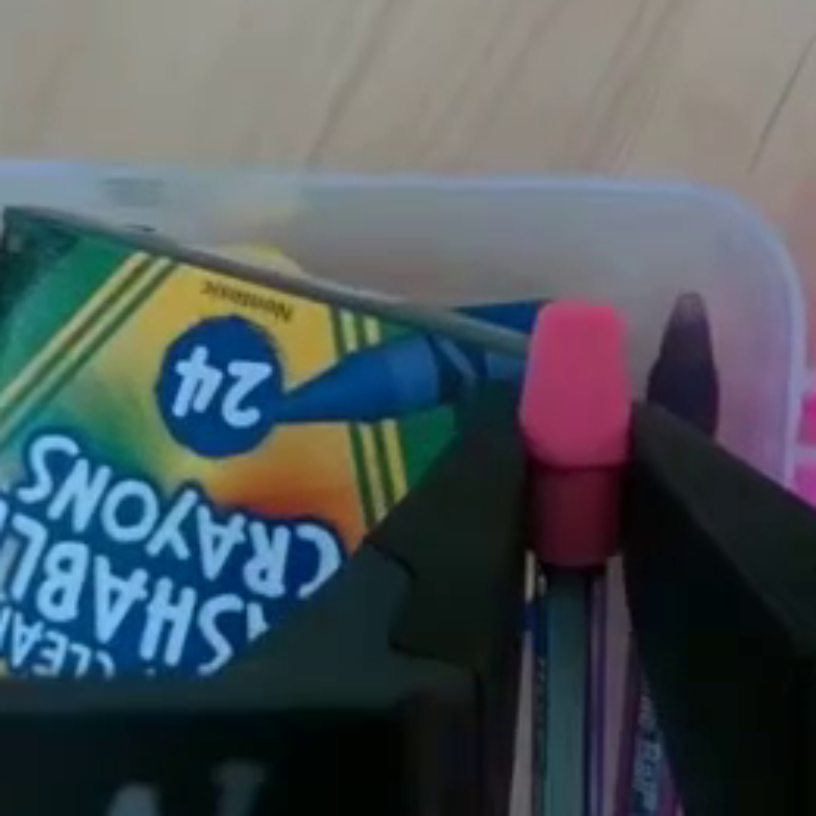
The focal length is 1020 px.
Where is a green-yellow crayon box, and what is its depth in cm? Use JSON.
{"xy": [179, 483], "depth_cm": 11.6}
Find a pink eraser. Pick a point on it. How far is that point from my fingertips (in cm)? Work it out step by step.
Where the fingertips would meet: at (581, 465), depth ≈ 10.9 cm
Pink eraser: at (573, 492), depth ≈ 9.8 cm
Forward = object depth − fingertip depth = 9.8 − 10.9 = -1.1 cm
Right of the fingertips ≈ -0.2 cm
Down from the fingertips ≈ 0.1 cm
Straight-line distance = √(forward² + right² + down²) = √((-1.1)² + (-0.2)² + 0.1²) = 1.1 cm
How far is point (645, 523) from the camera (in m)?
0.10
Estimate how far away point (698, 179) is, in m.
0.16
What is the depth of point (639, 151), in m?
0.17
